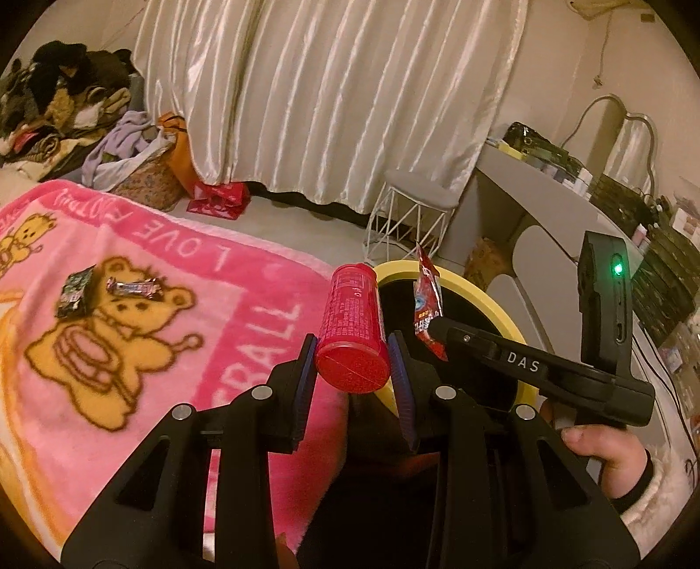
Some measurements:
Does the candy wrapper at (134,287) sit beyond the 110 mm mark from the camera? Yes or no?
Yes

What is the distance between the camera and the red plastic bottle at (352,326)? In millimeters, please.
113

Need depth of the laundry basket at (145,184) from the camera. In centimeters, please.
97.9

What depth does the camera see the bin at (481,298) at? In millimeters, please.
393

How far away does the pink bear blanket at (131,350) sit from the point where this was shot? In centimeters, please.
18.9

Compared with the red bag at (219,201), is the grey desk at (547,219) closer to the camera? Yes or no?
Yes

